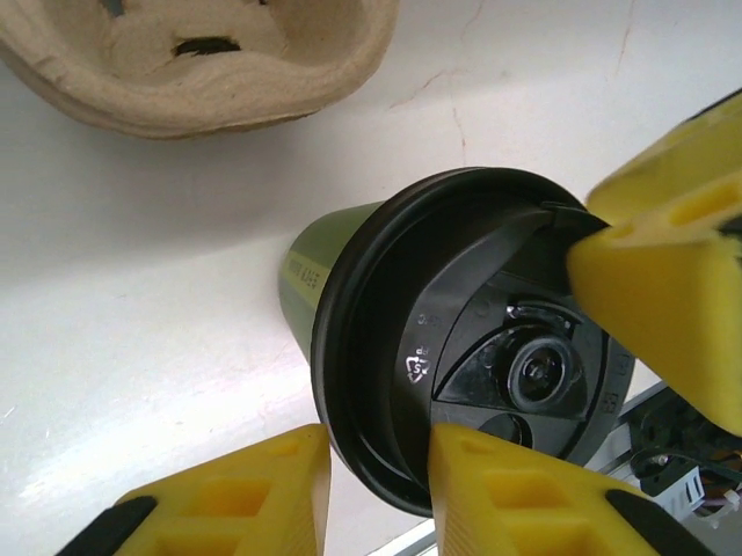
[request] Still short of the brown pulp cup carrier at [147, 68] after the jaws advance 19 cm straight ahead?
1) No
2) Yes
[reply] 1
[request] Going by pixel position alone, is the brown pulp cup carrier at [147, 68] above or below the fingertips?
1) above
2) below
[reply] 1
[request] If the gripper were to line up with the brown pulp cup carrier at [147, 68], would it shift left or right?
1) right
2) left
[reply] 2
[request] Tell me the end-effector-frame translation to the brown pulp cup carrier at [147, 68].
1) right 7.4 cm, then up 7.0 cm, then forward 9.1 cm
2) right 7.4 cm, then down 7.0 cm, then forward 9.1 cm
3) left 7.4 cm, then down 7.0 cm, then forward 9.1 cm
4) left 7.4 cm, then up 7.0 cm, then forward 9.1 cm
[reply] 4
